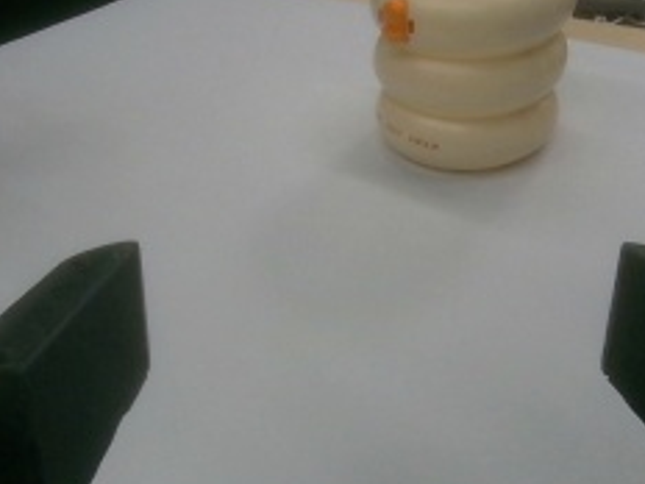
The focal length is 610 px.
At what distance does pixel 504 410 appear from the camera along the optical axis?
0.221 meters

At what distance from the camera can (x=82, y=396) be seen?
0.244ft

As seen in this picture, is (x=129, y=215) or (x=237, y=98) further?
(x=237, y=98)

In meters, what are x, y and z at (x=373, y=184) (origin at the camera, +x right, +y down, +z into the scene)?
(0.029, -0.032, 0.338)

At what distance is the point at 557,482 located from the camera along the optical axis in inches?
7.85

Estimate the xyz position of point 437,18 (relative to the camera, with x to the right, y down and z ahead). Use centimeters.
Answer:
(5.4, -10.5, 28.1)

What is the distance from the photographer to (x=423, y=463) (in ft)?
0.685

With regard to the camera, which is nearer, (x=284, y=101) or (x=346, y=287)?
(x=346, y=287)

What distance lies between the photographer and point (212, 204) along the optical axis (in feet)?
1.109

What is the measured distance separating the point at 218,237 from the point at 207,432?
115mm

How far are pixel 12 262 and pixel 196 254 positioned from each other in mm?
99

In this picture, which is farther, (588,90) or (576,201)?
(588,90)

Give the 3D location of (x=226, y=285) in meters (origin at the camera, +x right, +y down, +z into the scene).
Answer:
(-0.045, 0.020, 0.287)

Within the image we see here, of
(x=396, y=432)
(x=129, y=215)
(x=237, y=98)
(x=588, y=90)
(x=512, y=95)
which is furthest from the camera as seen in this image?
(x=237, y=98)

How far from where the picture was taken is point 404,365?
24.1 cm

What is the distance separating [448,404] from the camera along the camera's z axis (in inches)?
8.89

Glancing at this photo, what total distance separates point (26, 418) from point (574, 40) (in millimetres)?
538

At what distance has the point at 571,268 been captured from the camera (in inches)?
10.75

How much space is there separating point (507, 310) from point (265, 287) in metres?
0.108

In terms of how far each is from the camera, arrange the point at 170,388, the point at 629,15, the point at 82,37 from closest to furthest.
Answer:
the point at 170,388, the point at 82,37, the point at 629,15

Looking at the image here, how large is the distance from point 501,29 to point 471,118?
0.049 meters

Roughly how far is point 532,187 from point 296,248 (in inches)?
5.15

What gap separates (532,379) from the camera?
231mm
